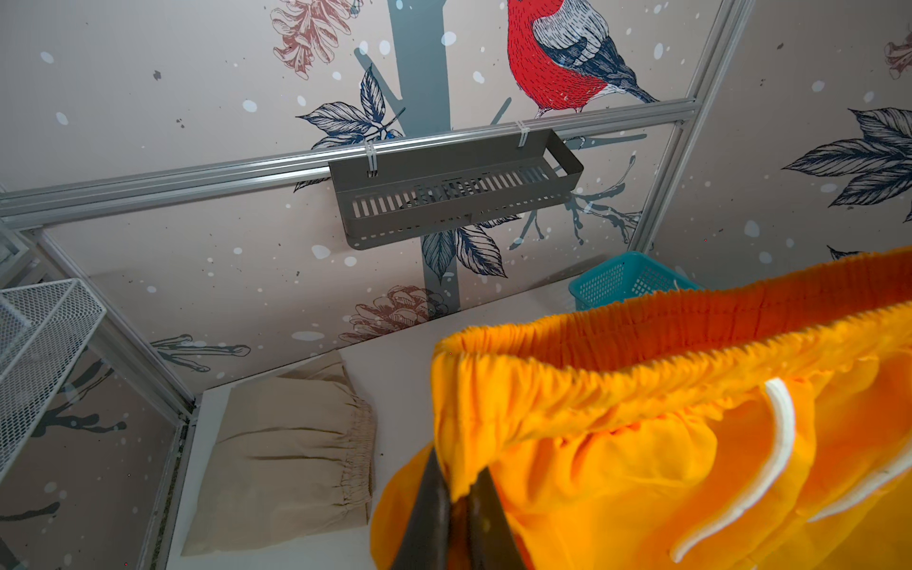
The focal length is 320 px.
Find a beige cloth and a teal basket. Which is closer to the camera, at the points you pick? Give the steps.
Beige cloth: at (286, 479), depth ≈ 49.4 cm
Teal basket: at (628, 276), depth ≈ 84.7 cm
Depths: 49.4 < 84.7
Closer: beige cloth
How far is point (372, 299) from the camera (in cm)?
73.6
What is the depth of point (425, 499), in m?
0.07
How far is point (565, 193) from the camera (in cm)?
56.1
